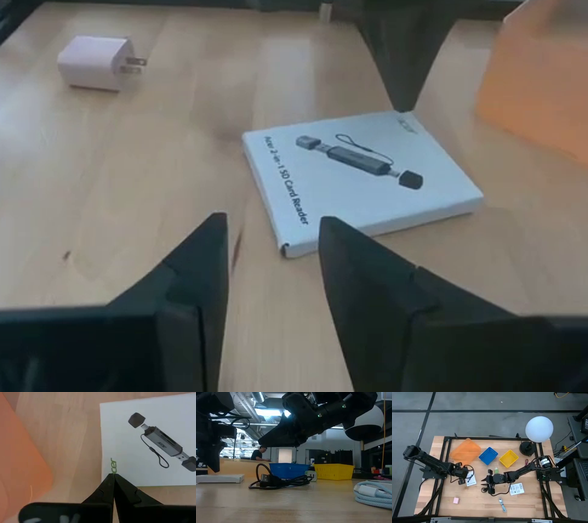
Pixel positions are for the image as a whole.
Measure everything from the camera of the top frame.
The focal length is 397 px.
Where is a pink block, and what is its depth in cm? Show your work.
Position in the image: (97, 63)
Opposite edges: (57, 60), (144, 66)
Apparent span = sqrt((144 - 57)^2 + (66 - 60)^2) = 87 px
Actual span: about 6.2 cm
Depth = focal length * actual span / apparent span = 397 * 6.2 / 87 = 28.3 cm
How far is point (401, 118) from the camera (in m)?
0.258
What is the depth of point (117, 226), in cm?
21.5
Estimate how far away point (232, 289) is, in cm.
19.1
